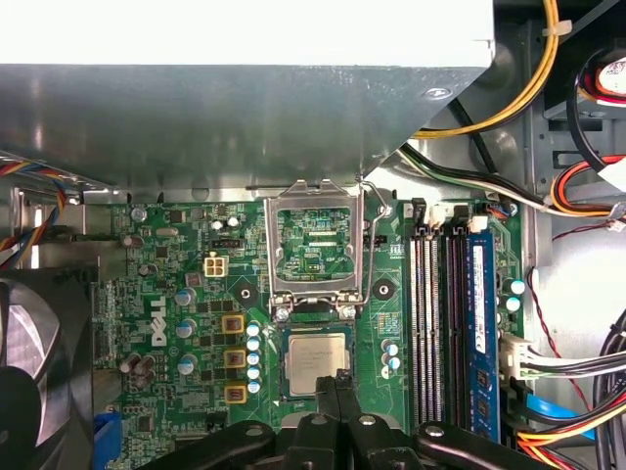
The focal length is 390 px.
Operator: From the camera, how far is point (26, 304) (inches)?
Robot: about 5.4in
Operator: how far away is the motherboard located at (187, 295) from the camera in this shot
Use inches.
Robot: about 7.9in
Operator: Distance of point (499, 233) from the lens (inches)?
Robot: about 8.6in
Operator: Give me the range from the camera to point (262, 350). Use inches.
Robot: about 8.2in
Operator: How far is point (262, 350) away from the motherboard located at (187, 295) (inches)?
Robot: about 2.0in
